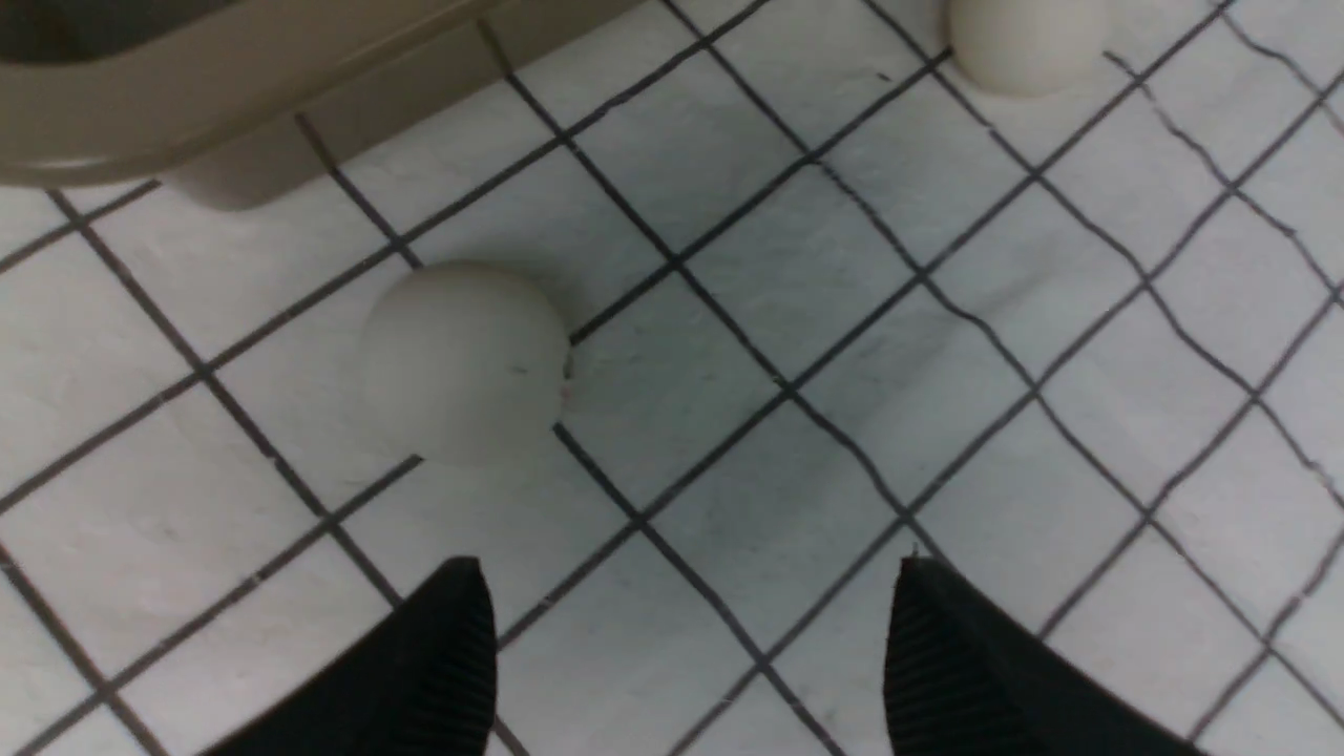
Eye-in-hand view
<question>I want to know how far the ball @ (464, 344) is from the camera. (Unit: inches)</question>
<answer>7.2 inches</answer>
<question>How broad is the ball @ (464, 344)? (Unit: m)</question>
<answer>0.040 meters</answer>
